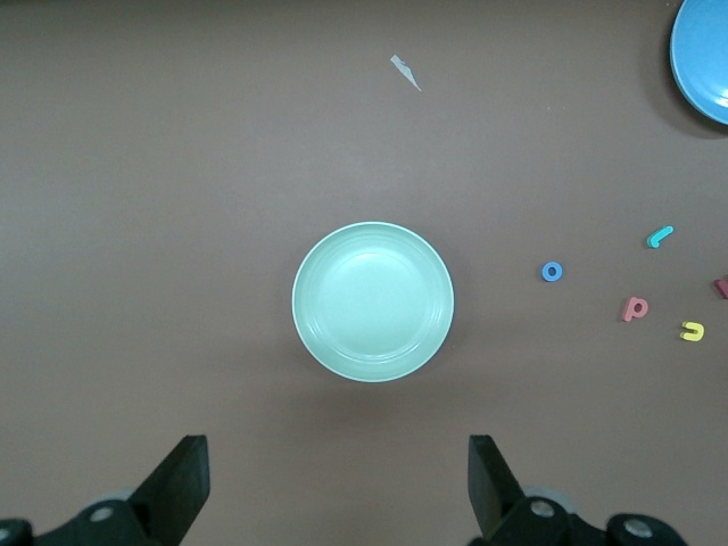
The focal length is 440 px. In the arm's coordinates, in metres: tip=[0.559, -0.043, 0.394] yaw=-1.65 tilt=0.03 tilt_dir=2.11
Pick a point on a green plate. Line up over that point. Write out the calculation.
Green plate: at (373, 300)
Spot straight below the gripper: (368, 293)
Error right in the image ≈ 0.007 m
Error up in the image ≈ -0.009 m
Image right, in the arm's axes = (cos(yaw), sin(yaw)) = (cos(-1.65), sin(-1.65)) = (-0.079, -0.997)
Image up, in the arm's axes = (-sin(yaw), cos(yaw)) = (0.997, -0.079)
Move = error right × image right + error up × image up = 0.007 × (-0.079, -0.997) + (-0.009) × (0.997, -0.079) = (-0.010, -0.006) m
Target = tip + move = (0.559, -0.043) + (-0.010, -0.006) = (0.549, -0.049) m
Distance to move = √((-0.010)² + (-0.006)²) = 0.012 m
Already lined up (within 0.02 m)? 0.012 < 0.02, so yes
